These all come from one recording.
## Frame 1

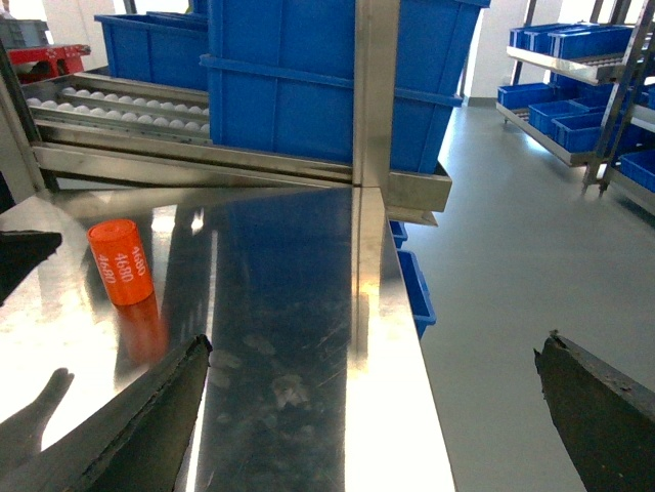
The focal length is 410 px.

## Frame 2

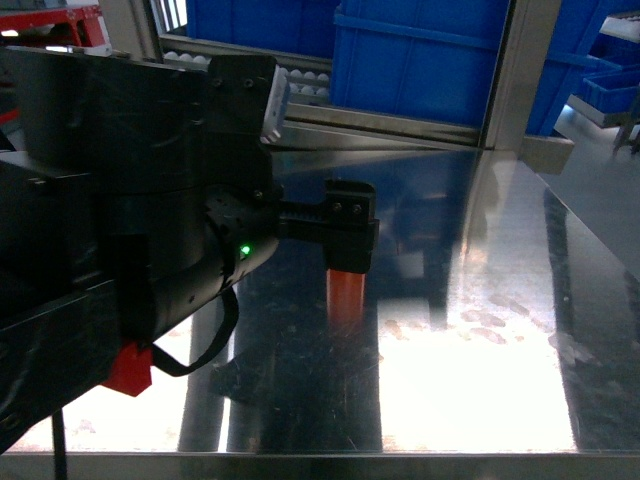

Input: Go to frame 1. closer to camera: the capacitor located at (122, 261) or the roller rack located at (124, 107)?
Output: The capacitor
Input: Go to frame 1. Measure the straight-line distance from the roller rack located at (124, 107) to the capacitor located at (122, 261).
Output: Approximately 78.1cm
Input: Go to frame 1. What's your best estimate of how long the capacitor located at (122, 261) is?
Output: Approximately 9.3cm
